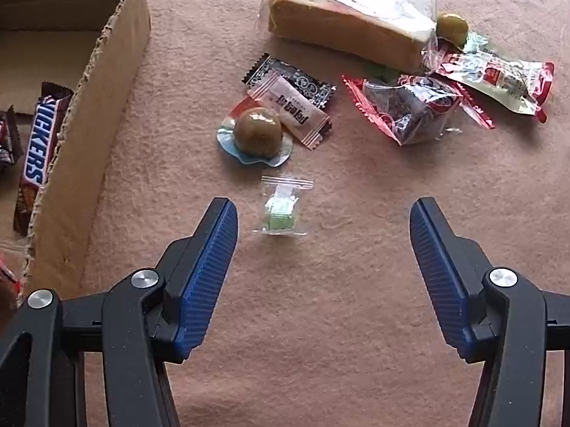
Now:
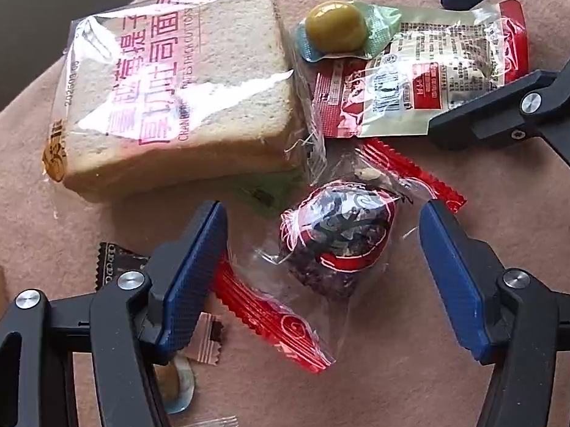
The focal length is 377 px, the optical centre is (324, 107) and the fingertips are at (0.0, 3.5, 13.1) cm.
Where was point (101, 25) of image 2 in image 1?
out of view
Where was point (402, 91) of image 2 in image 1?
[478, 70]
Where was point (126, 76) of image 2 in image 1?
out of view
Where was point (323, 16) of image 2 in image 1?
[450, 17]
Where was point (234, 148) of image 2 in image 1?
[395, 37]
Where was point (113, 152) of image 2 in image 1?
[323, 4]
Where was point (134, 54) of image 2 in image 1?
out of view
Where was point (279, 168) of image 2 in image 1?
[402, 67]
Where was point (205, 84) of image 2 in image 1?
[390, 5]
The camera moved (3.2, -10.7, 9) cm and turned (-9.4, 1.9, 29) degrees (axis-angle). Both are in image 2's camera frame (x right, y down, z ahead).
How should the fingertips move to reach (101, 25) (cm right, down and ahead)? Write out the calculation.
In image 1: out of view, so can't triangulate
Depth by eye ≈ 14.9 cm
Right of the camera ≈ -10.2 cm
Down from the camera ≈ -3.8 cm
Offset = (right, down, depth) − fingertips = (-10.2, -3.8, 14.9) − (0.0, 3.5, 13.1) = (-10.2, -7.3, 1.8) cm
Between the fingers? no
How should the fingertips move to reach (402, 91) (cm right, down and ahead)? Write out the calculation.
In image 1: (478, 70)
Lens distortion: too large to triangulate
Depth by eye ≈ 15.3 cm
Right of the camera = (x − centre x) × depth / focal length = (402 − 324) × 15.3 / 377 = 3.2 cm
Down from the camera = (y − centre y) × depth / focal length = (91 − 107) × 15.3 / 377 = -0.6 cm
Offset = (right, down, depth) − fingertips = (3.2, -0.6, 15.3) − (0.0, 3.5, 13.1) = (3.2, -4.1, 2.2) cm
Between the fingers? no
